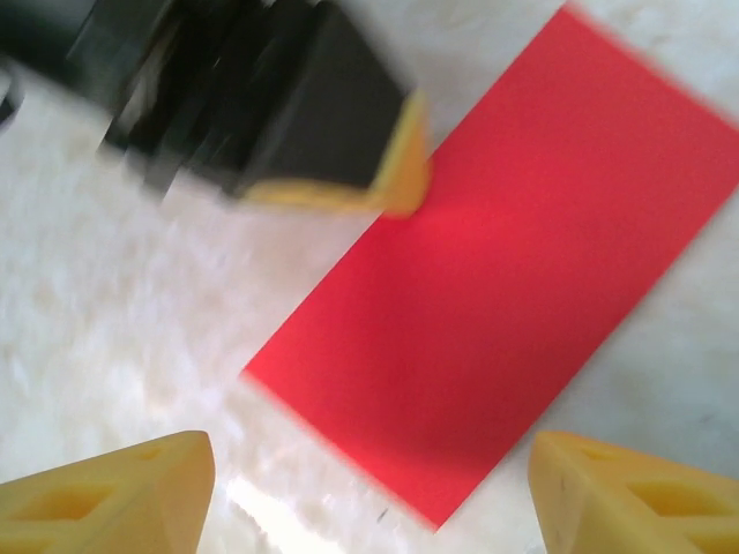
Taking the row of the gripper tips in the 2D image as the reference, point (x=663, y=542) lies below it.
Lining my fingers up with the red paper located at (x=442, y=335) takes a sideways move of 0.028m right.
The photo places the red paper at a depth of 0.176m.
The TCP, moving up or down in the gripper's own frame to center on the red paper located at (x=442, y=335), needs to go 0.023m down.
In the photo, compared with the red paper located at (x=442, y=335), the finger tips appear lower.
